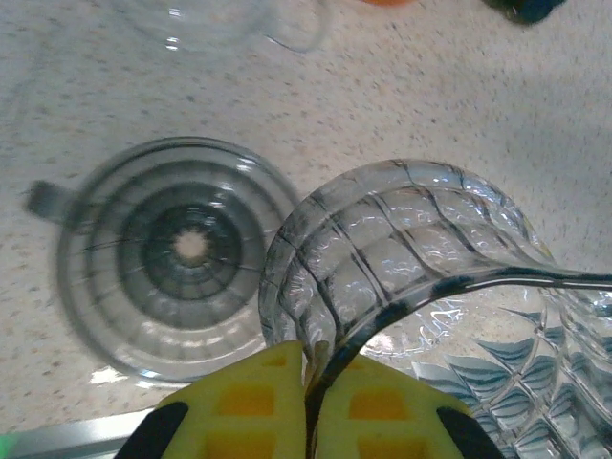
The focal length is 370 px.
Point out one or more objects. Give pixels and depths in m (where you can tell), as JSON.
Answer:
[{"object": "smoke-grey dripper", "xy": [182, 253], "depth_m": 0.231}, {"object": "clear ribbed dripper", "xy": [402, 239]}]

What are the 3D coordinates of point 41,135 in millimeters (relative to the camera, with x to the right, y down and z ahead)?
(-146, -52, 204)

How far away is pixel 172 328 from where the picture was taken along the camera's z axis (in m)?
0.232

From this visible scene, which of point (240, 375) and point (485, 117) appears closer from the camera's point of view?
point (240, 375)

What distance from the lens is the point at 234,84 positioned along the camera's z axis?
0.235m

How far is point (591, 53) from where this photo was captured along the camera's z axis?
0.332 metres

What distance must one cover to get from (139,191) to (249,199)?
0.217ft

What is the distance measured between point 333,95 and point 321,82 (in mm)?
11

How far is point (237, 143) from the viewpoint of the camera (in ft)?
0.780

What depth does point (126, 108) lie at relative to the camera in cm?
21.6

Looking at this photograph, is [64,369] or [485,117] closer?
[64,369]

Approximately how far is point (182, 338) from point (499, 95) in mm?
304

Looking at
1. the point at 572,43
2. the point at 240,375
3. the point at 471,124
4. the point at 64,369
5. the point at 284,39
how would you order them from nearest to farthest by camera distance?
the point at 240,375 → the point at 64,369 → the point at 284,39 → the point at 471,124 → the point at 572,43

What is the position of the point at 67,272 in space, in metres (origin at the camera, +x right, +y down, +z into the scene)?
(-0.137, 0.025, 0.211)

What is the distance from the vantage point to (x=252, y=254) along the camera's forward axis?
244mm

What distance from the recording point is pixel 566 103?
1.069ft

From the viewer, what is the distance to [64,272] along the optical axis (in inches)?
8.31

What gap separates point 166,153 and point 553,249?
0.330 m
